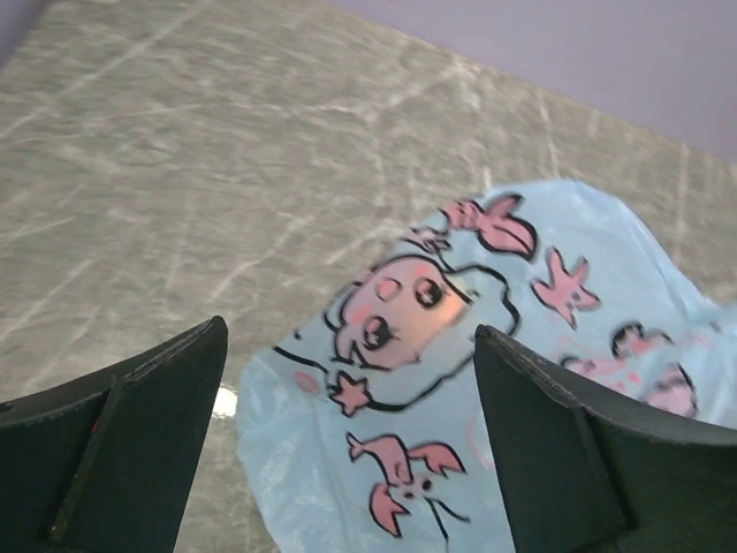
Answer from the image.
Give me the fingertip distance to the plastic bag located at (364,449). (Unit: centimetres) 12.9
